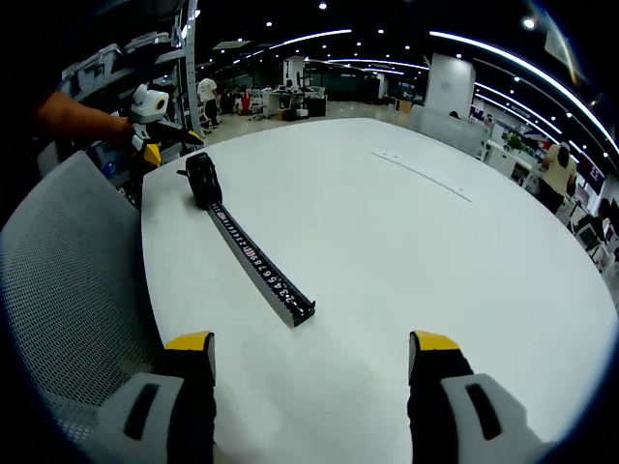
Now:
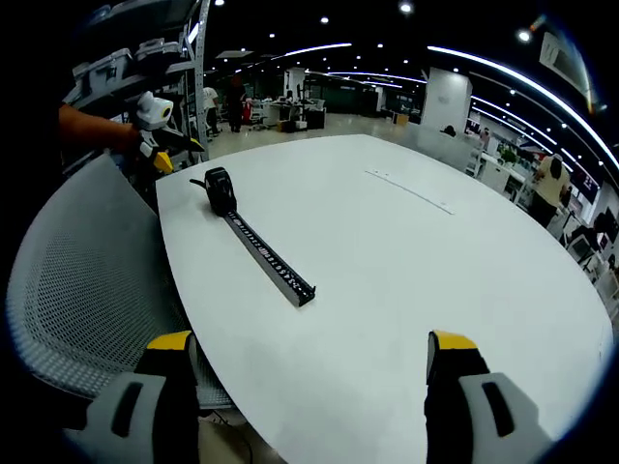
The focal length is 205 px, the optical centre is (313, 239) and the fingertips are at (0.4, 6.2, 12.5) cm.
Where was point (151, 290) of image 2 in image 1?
[124, 303]
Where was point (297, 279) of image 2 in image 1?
[291, 290]
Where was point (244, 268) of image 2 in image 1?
[227, 272]
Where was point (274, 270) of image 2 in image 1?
[261, 277]
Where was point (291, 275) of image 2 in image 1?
[283, 283]
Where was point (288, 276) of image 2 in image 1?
[280, 286]
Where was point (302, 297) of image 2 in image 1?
[298, 316]
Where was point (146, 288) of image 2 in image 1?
[120, 300]
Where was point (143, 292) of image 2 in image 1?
[116, 305]
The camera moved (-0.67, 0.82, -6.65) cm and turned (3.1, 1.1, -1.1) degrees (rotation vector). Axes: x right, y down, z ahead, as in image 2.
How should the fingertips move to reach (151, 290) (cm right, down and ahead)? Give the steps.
In image 1: (124, 303)
Lens distortion: too large to triangulate
Depth by eye: about 21.7 cm
Right of the camera: about -22.9 cm
Down from the camera: about 7.3 cm
Offset = (right, down, depth) - fingertips = (-22.9, 7.3, 21.7) - (0.4, 6.2, 12.5) = (-23.3, 1.1, 9.2) cm
Is that point where the fingertips would close? no
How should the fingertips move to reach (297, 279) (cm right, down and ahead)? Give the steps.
In image 1: (291, 290)
Lens distortion: small
Corrected for the turn = (291, 290) rotated by (-3.1, -1.1, 1.1) degrees = (286, 302)
Shift in y = 302 - 279 = 23 px
Pixels from centre = 302 - 239 = 63 px
Depth = (focal length * move down - pixels from centre * move ahead) / shift = (205 * 0.82 - 63 * (-6.65)) / 23 = (168.1 - (-418.95)) / 23 = 587.05 / 23 = 25.5 cm
Right of the camera = (x - centre x) * depth / focal length = (297 - 313) * 25.5 / 205 = -2.0 cm
Down from the camera = (y - centre y) * depth / focal length = (279 - 239) * 25.5 / 205 = 5.0 cm
Offset = (right, down, depth) - fingertips = (-2.0, 5.0, 25.5) - (0.4, 6.2, 12.5) = (-2.4, -1.2, 13.0) cm
Is that point where the fingertips would close? no
